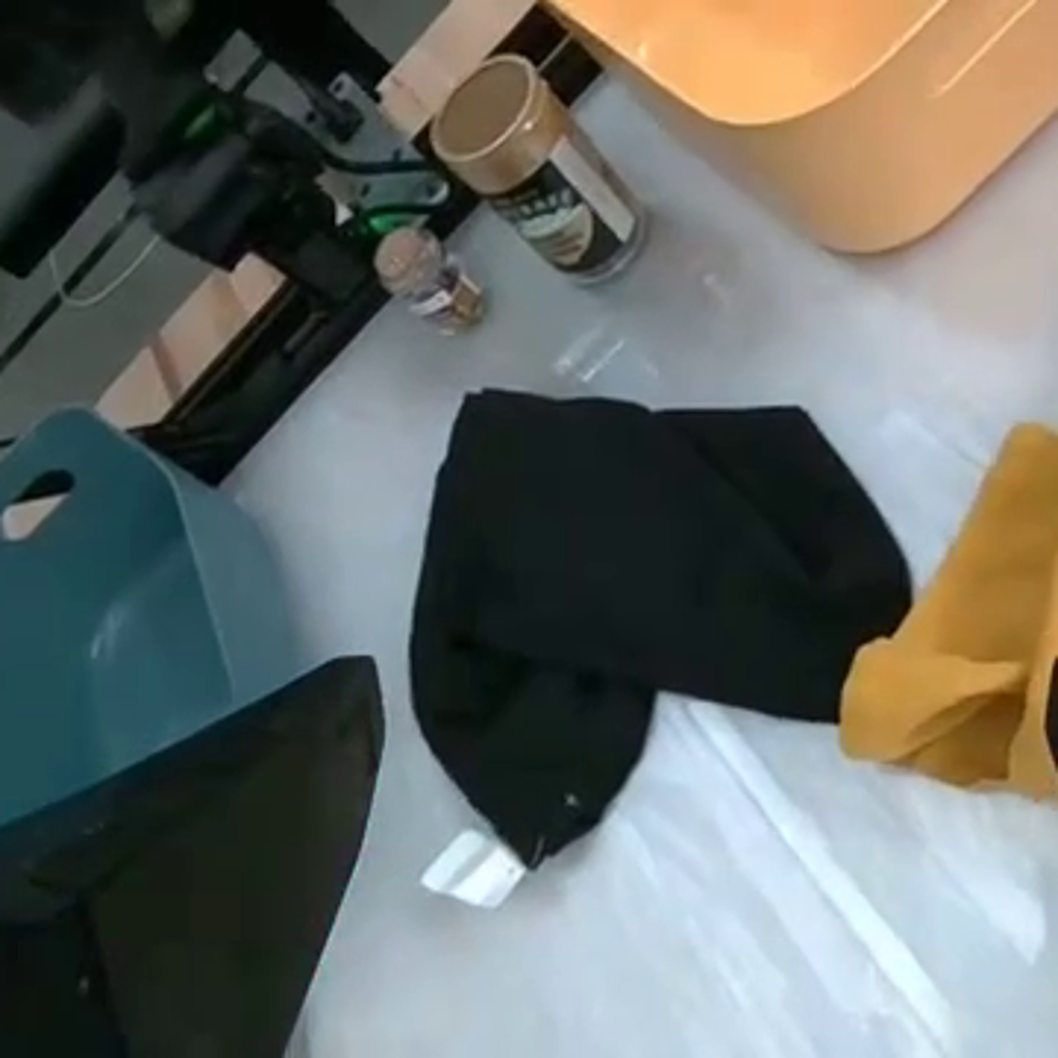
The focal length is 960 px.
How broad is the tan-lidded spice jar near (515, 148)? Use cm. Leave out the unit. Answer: 5.3
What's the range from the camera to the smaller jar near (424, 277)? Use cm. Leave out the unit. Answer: 52.1
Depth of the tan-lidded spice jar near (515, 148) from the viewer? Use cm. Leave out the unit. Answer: 42.9
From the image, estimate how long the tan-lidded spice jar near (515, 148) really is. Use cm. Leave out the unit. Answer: 11.8
